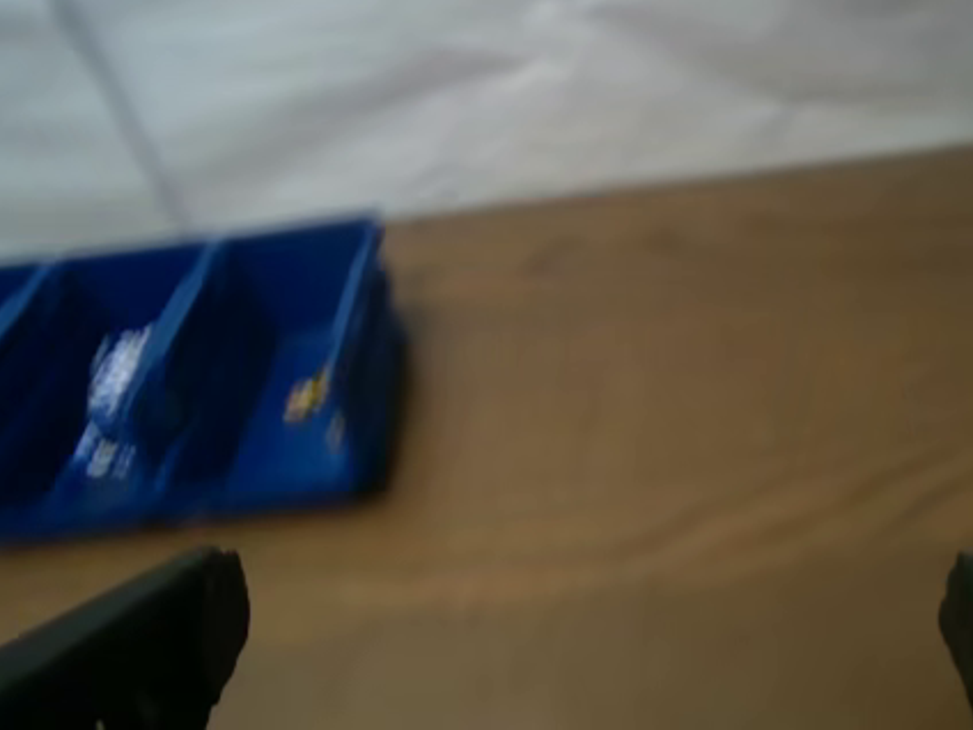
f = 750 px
The distance separating the blue plastic compartment tray near <262, 308> from the fingertips is 16.2 inches.
